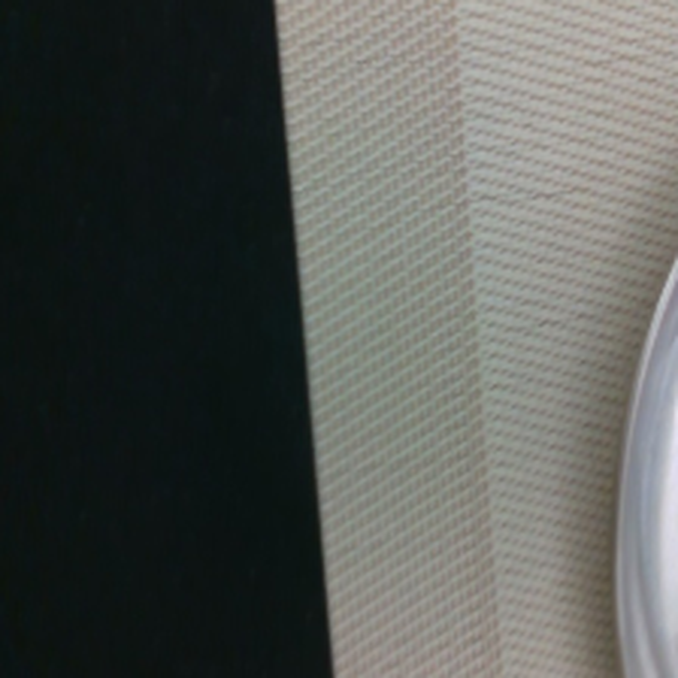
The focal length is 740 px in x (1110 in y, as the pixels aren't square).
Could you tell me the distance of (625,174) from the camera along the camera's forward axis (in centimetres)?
18.3

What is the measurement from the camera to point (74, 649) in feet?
0.59

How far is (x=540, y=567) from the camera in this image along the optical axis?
188 mm

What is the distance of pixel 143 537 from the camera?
0.18m

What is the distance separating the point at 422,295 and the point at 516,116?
0.120 ft

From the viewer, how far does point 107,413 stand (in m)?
0.18

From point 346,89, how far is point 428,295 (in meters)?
0.04

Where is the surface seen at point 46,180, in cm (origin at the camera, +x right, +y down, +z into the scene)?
(-6.9, -2.4, 17.2)

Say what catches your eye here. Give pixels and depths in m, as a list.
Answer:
- black bench (134, 334): 0.176 m

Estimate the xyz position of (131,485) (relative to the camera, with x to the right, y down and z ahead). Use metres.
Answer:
(-0.052, 0.023, 0.177)

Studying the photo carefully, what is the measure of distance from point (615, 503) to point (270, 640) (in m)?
0.09

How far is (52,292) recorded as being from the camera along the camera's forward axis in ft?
0.57

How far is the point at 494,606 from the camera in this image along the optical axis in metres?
0.19

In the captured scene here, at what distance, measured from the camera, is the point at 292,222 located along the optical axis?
177 mm

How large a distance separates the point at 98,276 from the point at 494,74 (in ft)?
0.33
